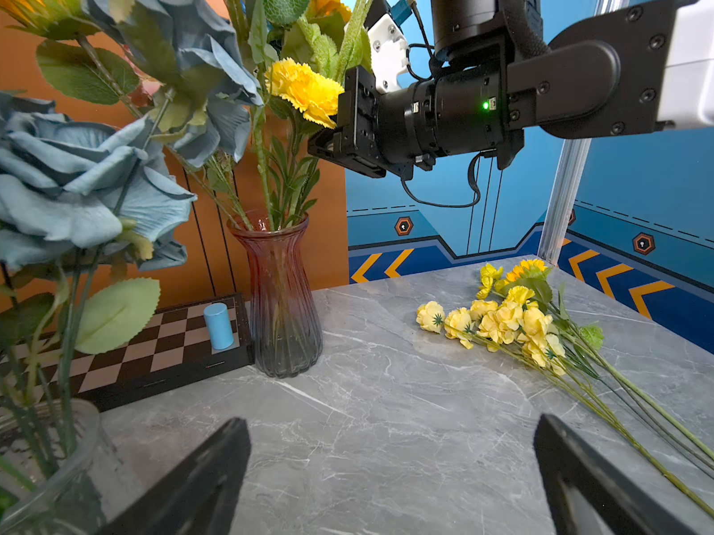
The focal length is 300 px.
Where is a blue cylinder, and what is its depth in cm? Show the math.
Position in the image: (219, 326)
Edge pixels: (213, 303), (226, 350)
Apparent span = √((226 − 213)² + (350 − 303)²) = 49 px
Physical span ≈ 6.7 cm
Distance from the camera = focal length × physical span / apparent span = 300 × 6.7 / 49 = 41.0 cm
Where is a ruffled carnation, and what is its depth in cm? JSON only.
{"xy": [306, 89], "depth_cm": 24.8}
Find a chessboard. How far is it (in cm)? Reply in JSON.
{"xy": [160, 342], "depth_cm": 44.2}
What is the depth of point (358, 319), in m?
0.568
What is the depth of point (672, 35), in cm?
14.9
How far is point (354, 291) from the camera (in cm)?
65.6
